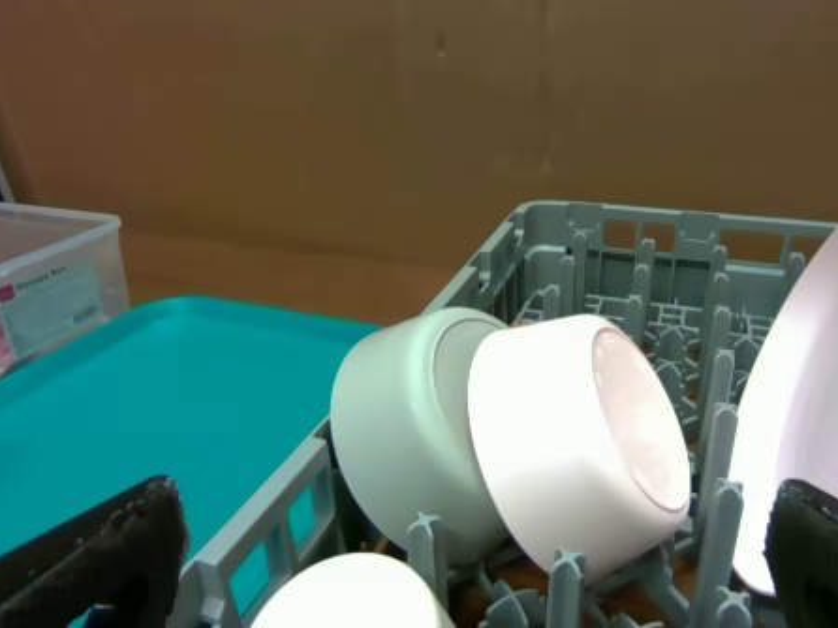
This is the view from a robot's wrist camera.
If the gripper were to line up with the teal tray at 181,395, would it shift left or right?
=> Looks like left.
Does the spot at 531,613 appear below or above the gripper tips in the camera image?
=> The spot at 531,613 appears below the gripper tips in the camera image.
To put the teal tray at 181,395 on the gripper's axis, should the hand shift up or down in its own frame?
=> It's down.
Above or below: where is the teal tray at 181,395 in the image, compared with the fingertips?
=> The teal tray at 181,395 appears above the fingertips in the image.
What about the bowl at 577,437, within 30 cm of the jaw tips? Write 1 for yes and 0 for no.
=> 1
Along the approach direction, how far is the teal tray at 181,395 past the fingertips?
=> About 304 mm.
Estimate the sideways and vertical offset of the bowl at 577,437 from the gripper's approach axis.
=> It's 38 mm to the right and 74 mm down.
